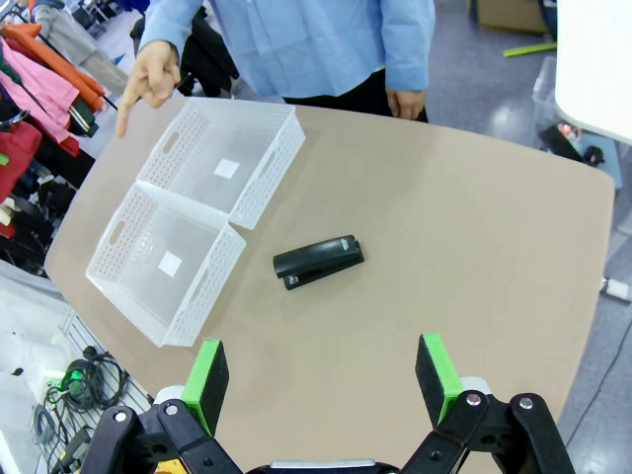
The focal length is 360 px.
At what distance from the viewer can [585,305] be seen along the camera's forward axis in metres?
0.351

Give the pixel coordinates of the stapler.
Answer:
(318,261)

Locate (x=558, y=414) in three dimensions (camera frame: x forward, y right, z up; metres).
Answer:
(0.316, 0.281, -0.198)

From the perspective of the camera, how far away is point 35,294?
5.576 feet

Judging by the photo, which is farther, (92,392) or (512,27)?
(512,27)

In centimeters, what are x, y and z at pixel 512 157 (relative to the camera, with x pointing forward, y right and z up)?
(46.0, 28.5, 12.7)

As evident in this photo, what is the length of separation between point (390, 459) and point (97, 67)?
326.1cm

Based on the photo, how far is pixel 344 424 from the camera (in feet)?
1.346

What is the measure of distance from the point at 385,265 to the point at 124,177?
69.4 cm

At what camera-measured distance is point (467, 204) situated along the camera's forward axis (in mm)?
461

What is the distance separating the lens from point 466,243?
0.441m

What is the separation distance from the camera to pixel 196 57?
192.4 cm

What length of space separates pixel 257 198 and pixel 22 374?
0.838 m

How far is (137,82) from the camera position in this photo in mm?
458

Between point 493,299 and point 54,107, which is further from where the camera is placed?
point 54,107

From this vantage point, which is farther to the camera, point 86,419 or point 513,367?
point 86,419

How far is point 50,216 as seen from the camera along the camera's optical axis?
2.834 metres

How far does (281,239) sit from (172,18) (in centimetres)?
42.4
